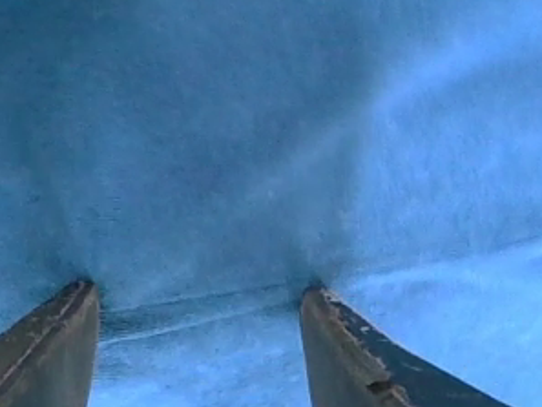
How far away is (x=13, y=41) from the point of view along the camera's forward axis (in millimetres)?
118

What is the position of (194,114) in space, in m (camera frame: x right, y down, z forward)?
(-0.014, -0.016, 0.130)

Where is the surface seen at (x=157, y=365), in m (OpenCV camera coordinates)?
(-0.025, 0.036, 0.155)

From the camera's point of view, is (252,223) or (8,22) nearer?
(8,22)

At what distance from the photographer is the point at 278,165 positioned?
0.14 m

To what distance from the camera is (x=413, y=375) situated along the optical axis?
98 millimetres

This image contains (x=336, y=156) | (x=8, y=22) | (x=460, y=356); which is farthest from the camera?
(x=460, y=356)

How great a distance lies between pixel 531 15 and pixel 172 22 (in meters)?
0.06

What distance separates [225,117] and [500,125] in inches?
2.09

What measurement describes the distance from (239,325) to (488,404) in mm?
72

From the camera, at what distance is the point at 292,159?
0.14 metres

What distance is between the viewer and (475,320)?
164mm

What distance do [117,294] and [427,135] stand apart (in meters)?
0.07

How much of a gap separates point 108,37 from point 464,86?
0.07m

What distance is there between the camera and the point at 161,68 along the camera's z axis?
0.410 ft

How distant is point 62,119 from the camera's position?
4.96 inches

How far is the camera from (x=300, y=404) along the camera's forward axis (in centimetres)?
16.9

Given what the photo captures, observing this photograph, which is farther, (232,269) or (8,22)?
(232,269)

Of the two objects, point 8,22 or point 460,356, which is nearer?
point 8,22

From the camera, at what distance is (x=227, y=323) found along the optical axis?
0.499 feet

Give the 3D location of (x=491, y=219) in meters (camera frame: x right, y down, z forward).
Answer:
(0.045, 0.003, 0.149)

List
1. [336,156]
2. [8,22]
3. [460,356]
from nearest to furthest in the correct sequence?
[8,22], [336,156], [460,356]

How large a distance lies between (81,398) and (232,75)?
0.07m
